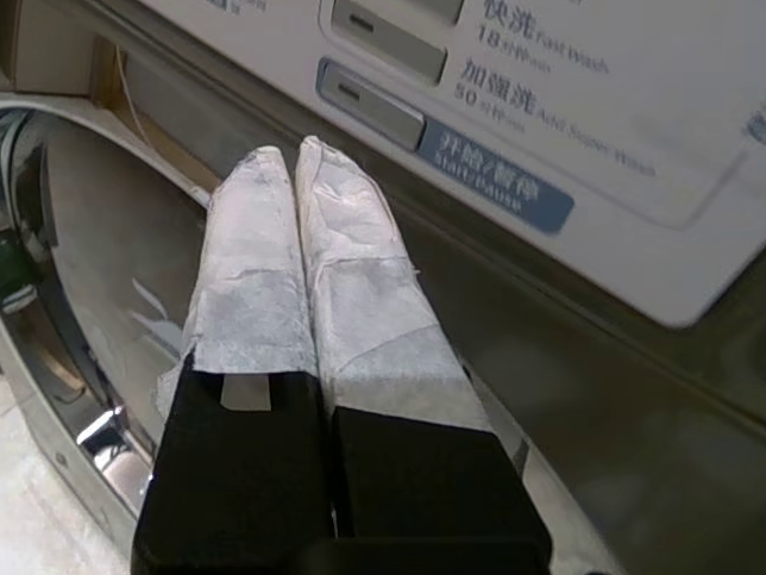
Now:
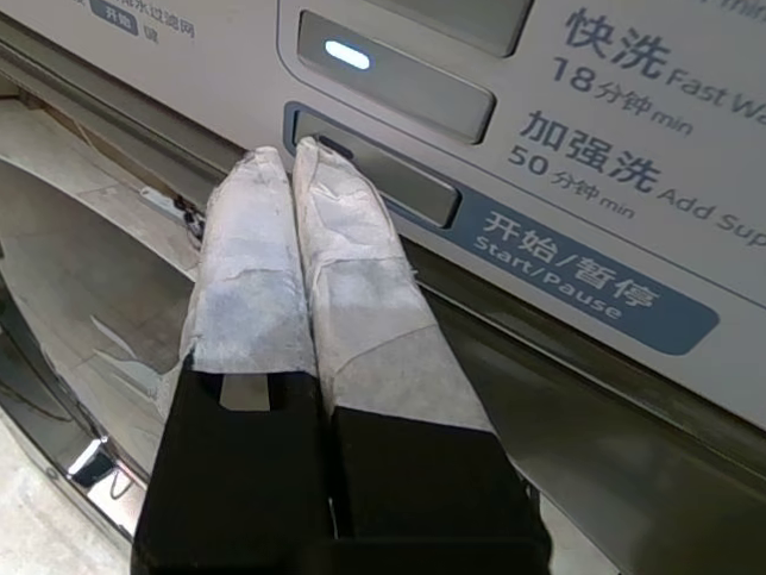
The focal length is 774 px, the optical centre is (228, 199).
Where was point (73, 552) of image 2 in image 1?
[69, 542]
